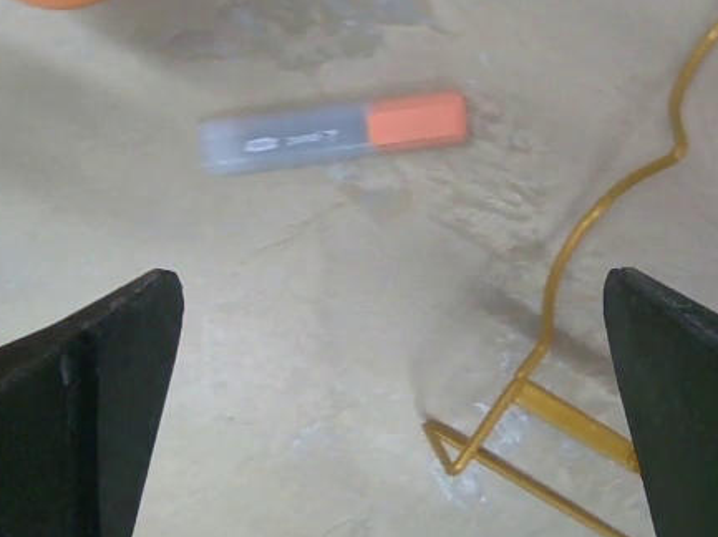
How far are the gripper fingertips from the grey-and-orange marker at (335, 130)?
169 millimetres.
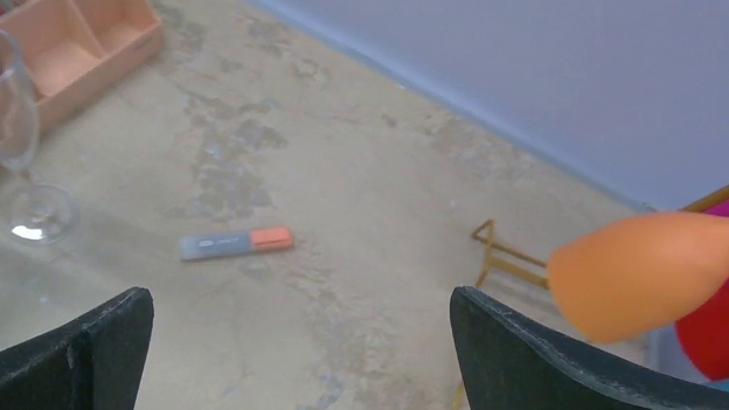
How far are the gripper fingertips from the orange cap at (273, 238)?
382 millimetres.
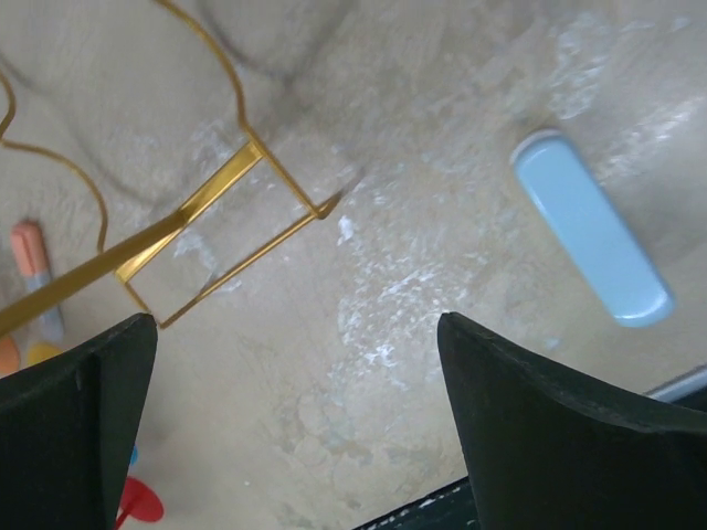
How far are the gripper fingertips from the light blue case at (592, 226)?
163 millimetres.
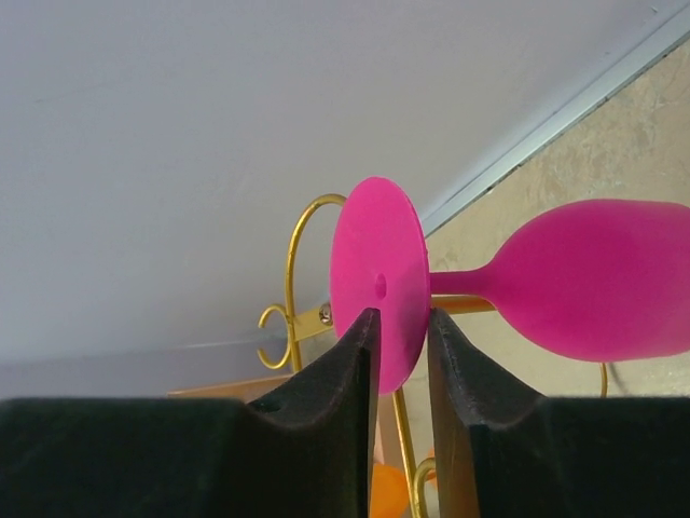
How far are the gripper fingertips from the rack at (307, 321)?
82 millimetres.
